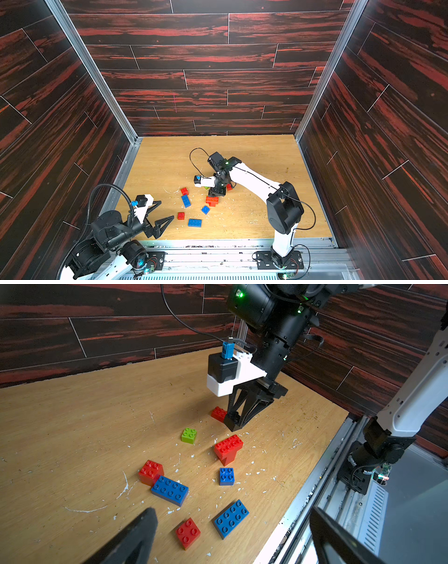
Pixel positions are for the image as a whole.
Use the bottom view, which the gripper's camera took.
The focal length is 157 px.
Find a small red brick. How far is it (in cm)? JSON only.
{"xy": [188, 532], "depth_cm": 26.6}
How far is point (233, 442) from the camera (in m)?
0.36
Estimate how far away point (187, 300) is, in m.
0.62
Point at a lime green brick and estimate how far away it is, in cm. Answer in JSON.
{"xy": [189, 435], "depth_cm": 39.9}
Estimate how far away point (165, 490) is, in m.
0.30
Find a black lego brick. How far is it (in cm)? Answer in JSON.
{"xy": [232, 422], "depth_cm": 30.8}
